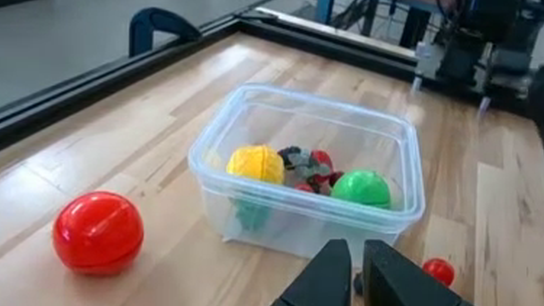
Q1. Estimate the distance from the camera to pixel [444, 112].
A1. By my estimate, pixel [444, 112] is 64.2 cm from the camera.

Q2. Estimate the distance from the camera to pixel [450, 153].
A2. By my estimate, pixel [450, 153] is 53.9 cm from the camera.

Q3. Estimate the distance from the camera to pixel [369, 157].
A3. By my estimate, pixel [369, 157] is 46.3 cm from the camera.

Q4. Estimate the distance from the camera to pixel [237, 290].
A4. By my estimate, pixel [237, 290] is 31.8 cm from the camera.

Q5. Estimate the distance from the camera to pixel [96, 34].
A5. By my estimate, pixel [96, 34] is 313.5 cm from the camera.

